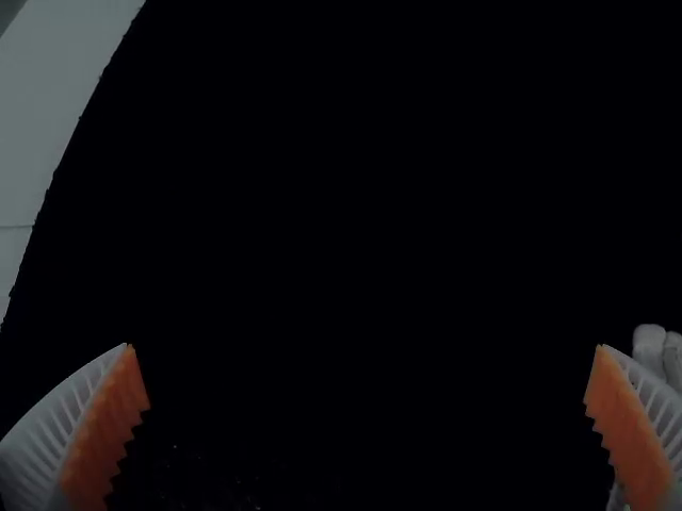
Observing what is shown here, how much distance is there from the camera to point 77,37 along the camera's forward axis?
0.375 meters

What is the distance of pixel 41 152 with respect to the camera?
31.2 centimetres

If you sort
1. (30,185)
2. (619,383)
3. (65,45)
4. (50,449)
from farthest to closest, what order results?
(65,45), (30,185), (619,383), (50,449)

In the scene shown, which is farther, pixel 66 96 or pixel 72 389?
pixel 66 96

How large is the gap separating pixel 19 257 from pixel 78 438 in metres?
0.235

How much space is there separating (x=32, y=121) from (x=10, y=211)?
0.079m

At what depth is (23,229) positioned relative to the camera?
0.926 feet

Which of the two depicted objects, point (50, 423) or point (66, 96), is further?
point (66, 96)

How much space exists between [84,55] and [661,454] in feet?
1.390

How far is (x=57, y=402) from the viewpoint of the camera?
0.097 metres

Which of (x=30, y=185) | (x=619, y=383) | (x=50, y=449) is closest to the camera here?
(x=50, y=449)

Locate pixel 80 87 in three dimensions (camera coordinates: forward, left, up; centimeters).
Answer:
(33.9, 20.0, 12.2)

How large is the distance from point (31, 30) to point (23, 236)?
0.260 meters

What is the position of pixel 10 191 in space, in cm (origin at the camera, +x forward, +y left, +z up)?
(30.1, 22.9, 4.7)

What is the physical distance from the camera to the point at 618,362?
0.377ft

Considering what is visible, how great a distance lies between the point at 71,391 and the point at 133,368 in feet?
0.066

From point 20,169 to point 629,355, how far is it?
1.164 ft

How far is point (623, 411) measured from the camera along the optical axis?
0.105 m

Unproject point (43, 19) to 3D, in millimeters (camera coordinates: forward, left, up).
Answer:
(409, 303, 227)

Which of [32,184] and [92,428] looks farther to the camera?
[32,184]

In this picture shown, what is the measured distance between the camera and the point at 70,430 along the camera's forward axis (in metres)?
0.092

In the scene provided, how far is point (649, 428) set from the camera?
3.71 inches

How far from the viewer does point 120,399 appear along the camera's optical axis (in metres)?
0.112
